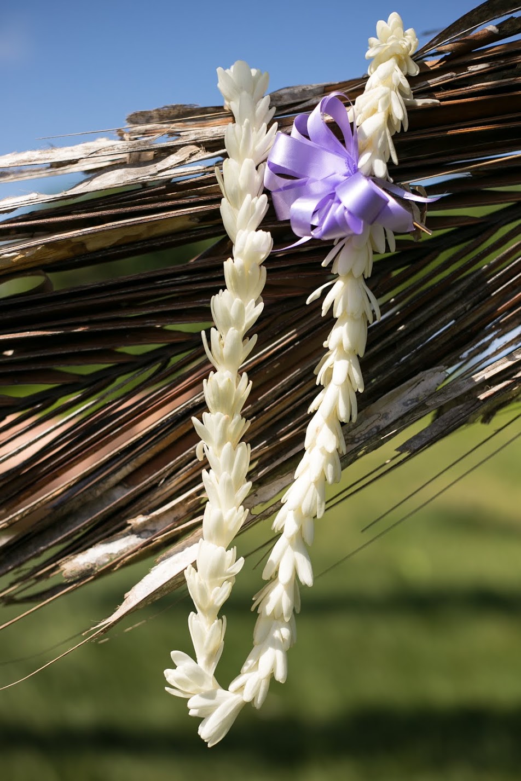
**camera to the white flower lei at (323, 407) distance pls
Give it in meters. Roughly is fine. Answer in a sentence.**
From where the picture was taken, the white flower lei at (323, 407) is about 0.52 meters away.

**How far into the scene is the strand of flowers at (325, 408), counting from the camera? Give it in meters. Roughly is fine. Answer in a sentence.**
The camera is separated from the strand of flowers at (325, 408) by 0.52 meters.

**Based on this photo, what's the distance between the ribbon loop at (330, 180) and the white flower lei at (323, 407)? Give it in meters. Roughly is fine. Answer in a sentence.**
The 3D distance between the ribbon loop at (330, 180) and the white flower lei at (323, 407) comes to 0.14 meters.

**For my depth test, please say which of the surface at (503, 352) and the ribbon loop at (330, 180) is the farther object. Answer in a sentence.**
Of the surface at (503, 352) and the ribbon loop at (330, 180), the one sitting further away is the surface at (503, 352).

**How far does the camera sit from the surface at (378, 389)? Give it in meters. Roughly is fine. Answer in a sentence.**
Relative to the camera, the surface at (378, 389) sits at a depth of 0.64 meters.

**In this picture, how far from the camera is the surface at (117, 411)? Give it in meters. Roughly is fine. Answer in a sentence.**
Measured from the camera, the surface at (117, 411) is 0.67 meters away.

